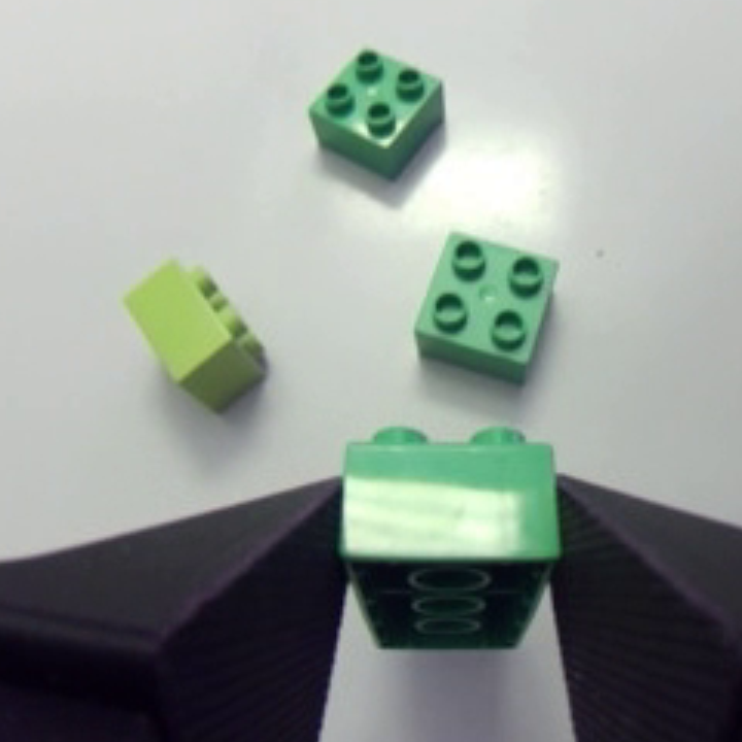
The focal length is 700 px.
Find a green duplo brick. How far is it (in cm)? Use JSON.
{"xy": [486, 301], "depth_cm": 18.5}
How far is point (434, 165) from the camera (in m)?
0.23
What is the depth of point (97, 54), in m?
0.26
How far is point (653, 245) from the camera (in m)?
0.21
